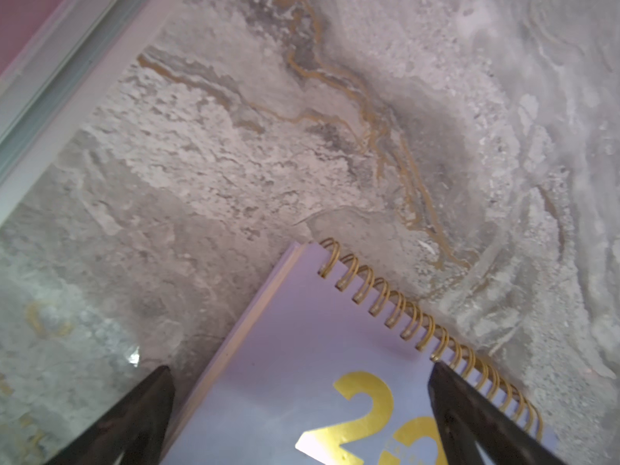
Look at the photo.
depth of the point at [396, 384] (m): 0.108
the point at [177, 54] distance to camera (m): 0.088
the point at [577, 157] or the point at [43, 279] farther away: point at [577, 157]
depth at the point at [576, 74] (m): 0.127
